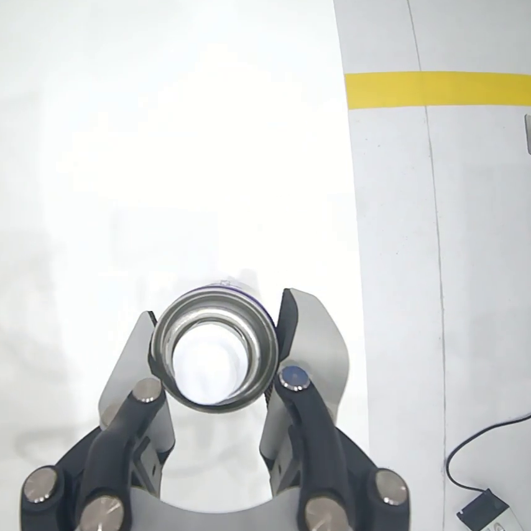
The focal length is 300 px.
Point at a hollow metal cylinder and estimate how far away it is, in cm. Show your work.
Position in the image: (198, 311)
Edges: (171, 304), (260, 394)
Apparent span = √((260 − 171)² + (394 − 304)²) = 127 px
Physical span ≈ 4.1 cm
Depth = focal length × physical span ÷ apparent span = 300 × 4.1 ÷ 127 = 9.7 cm
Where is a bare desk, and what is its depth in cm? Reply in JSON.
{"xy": [88, 127], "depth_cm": 18.2}
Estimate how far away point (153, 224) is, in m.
0.187
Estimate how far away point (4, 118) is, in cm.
18.0
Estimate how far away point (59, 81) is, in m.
0.179
